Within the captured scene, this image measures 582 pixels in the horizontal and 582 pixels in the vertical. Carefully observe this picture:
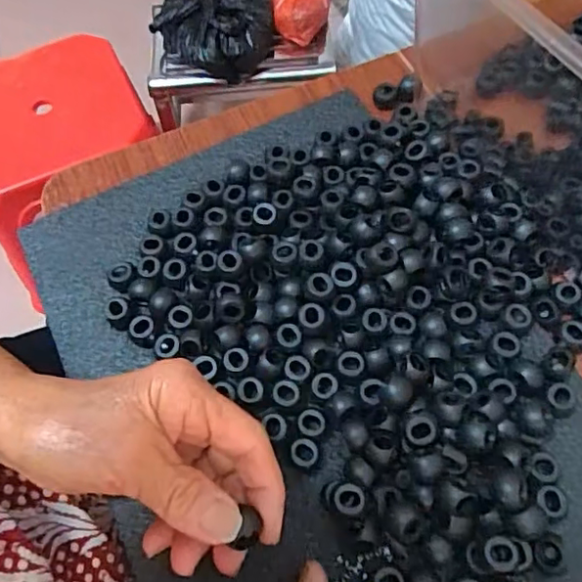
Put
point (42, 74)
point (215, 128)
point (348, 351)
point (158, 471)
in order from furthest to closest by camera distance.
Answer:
point (42, 74) → point (215, 128) → point (348, 351) → point (158, 471)

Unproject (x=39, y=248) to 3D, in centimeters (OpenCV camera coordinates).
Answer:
(-16.0, -2.7, 36.2)

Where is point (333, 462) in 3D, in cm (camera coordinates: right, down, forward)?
(2.1, 8.7, 30.4)

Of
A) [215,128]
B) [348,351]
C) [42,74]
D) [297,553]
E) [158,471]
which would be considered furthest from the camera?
[42,74]

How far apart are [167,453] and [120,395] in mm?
31

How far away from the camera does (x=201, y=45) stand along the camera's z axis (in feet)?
2.763

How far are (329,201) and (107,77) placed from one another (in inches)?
23.07

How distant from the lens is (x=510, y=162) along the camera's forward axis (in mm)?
381

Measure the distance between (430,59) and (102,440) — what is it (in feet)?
1.190

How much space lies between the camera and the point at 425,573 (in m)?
0.272

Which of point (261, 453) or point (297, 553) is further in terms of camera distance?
point (297, 553)

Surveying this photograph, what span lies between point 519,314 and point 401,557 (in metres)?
0.142

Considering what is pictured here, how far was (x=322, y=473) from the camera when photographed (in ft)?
0.989

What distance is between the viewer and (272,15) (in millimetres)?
904

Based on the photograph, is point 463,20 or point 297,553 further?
point 463,20

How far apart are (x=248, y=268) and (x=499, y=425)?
0.154 metres

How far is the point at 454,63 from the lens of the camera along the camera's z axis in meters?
0.437

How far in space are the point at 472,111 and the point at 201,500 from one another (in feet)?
1.011

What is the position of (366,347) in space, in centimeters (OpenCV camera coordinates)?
(3.9, 3.0, 31.6)

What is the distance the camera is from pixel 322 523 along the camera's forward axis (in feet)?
0.953

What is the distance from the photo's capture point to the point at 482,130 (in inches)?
15.38

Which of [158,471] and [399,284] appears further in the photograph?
[399,284]

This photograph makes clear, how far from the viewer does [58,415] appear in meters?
0.238
